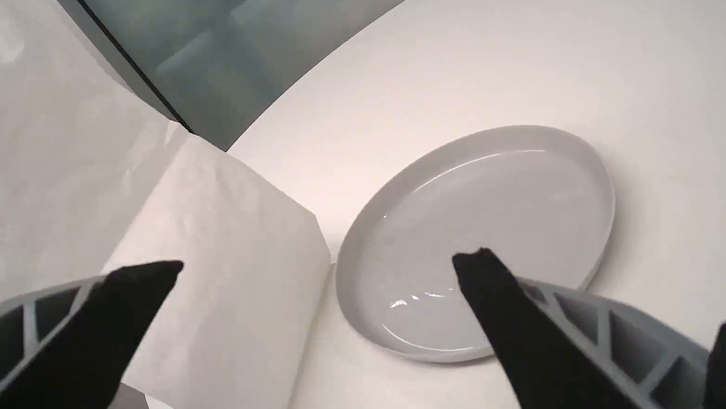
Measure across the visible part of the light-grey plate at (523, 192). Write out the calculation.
Real span ≈ 18.0 cm
Opposite edges: (354, 328), (597, 153)
Span in the image = √((597 - 354)² + (328 - 153)²) = 299 px
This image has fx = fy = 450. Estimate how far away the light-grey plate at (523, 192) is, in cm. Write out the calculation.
Depth = focal length · real span / span in the image = 450 · 18.0 / 299 = 27.1 cm
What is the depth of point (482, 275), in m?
0.092
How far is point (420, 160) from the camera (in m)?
0.360
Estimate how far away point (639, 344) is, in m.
0.065
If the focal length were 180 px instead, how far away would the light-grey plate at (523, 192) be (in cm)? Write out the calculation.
Depth = focal length · real span / span in the image = 180 · 18.0 / 299 = 10.8 cm
